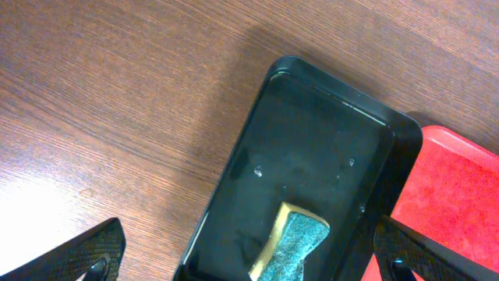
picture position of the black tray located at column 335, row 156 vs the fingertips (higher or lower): Higher.
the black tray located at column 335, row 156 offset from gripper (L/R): 0.102 meters right.
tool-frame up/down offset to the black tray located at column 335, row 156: 0.076 meters down.
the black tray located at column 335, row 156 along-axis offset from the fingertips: 0.191 meters.
